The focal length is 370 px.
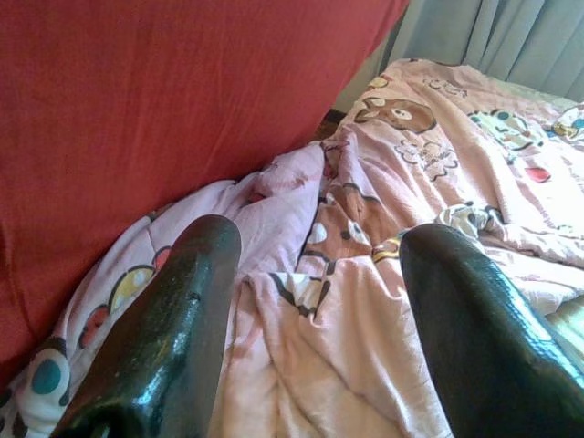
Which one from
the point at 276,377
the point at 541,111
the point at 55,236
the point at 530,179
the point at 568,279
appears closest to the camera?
the point at 55,236

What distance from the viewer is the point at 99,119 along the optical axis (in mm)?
228

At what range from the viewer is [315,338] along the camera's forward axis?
0.35 m

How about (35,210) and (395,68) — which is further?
(395,68)

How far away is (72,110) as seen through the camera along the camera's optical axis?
0.20 metres

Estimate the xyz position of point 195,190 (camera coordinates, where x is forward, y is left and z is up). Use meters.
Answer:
(0.498, 0.130, 0.038)

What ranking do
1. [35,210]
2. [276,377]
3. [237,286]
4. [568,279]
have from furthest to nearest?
1. [568,279]
2. [237,286]
3. [276,377]
4. [35,210]

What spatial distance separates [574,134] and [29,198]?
1204 millimetres

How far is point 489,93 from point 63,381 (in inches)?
49.17

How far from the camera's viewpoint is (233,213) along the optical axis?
1.570 feet

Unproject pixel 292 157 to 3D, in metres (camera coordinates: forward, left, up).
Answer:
(0.587, -0.001, 0.097)

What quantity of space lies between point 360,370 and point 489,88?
3.711 feet

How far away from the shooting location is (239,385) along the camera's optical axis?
1.099 feet

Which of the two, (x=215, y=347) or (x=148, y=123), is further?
(x=148, y=123)

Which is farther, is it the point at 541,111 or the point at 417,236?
the point at 541,111

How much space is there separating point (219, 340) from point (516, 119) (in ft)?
3.76

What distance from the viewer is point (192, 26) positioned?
246 mm

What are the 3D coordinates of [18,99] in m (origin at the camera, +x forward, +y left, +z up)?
(0.174, 0.130, 0.056)

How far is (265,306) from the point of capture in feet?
1.26

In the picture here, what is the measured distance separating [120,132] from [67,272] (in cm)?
16.2

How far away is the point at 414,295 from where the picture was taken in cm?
9.6

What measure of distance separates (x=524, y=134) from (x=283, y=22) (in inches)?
33.72

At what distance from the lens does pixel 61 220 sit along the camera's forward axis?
0.26 meters
